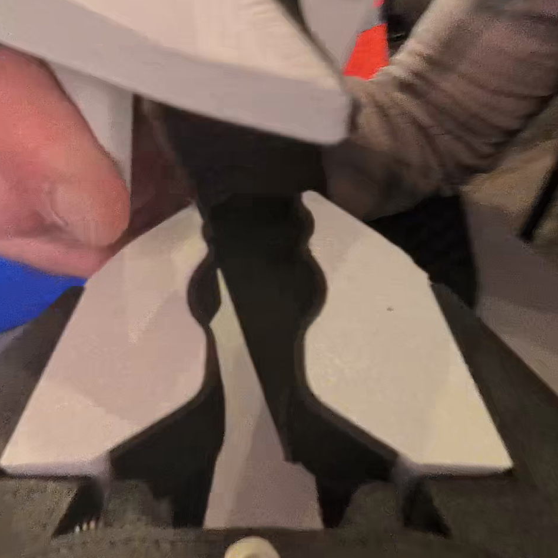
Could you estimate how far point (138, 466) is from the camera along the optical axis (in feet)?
0.218

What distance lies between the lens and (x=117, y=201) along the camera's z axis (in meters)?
0.081

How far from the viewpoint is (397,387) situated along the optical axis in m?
0.076

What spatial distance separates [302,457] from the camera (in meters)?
0.078

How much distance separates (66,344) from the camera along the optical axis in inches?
3.12

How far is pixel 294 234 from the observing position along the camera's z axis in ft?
0.385

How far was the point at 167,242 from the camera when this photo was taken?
0.104m

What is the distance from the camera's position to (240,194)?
0.106 m
